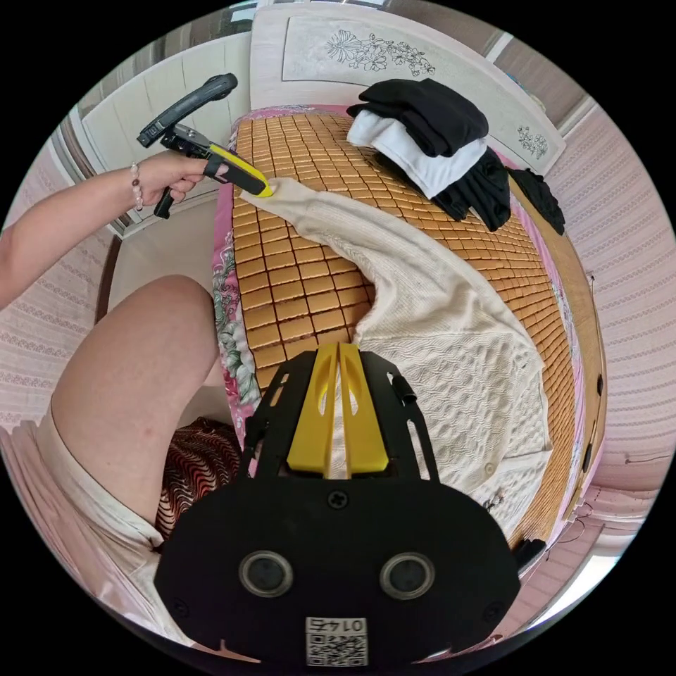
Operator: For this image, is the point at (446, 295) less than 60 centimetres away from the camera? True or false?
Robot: True.
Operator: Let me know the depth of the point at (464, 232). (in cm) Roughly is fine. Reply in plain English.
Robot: The camera sees the point at (464, 232) at a depth of 34 centimetres.
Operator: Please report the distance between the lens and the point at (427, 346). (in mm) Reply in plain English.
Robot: The camera is separated from the point at (427, 346) by 259 millimetres.
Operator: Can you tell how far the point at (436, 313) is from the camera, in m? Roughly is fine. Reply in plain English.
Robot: In this image, the depth of the point at (436, 313) is roughly 0.27 metres.
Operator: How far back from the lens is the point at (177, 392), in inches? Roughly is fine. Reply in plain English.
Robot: The z-distance from the camera to the point at (177, 392) is 7 inches.
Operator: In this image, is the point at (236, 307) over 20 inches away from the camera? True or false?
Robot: False.
